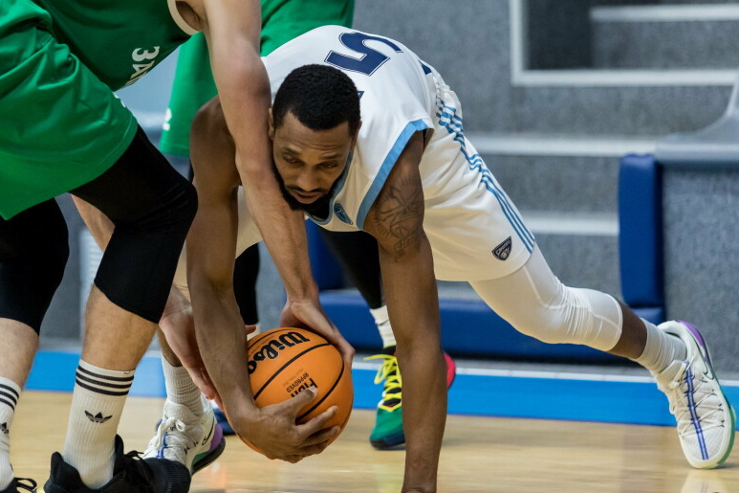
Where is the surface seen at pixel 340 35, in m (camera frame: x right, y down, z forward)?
(-0.05, -0.39, 6.31)

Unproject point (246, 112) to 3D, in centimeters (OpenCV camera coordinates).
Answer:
(-19, -21, 534)

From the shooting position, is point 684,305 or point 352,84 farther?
point 684,305

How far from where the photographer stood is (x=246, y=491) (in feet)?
21.2

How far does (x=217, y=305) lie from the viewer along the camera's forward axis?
5.78 meters

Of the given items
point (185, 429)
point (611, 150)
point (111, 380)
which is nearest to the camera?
point (111, 380)

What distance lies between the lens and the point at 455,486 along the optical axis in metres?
6.48

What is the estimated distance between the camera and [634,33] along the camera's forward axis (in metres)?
12.4

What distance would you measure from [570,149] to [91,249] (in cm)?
170

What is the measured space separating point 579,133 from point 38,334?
6.08 metres

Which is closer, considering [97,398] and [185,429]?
[97,398]

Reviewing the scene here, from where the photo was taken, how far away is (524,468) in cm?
690

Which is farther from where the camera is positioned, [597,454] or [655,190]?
[655,190]

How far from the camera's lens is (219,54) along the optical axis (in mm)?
5302

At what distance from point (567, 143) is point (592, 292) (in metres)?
4.31

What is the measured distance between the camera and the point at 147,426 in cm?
813

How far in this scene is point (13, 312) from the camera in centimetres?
541

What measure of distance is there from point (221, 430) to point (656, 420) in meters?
1.60

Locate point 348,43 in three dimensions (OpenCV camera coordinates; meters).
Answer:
(-0.04, -0.37, 6.22)

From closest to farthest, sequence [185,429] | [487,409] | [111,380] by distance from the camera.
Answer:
1. [111,380]
2. [185,429]
3. [487,409]

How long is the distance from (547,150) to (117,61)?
5562 millimetres

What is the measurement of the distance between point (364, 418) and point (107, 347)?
3035 millimetres

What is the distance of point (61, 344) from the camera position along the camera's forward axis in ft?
38.1
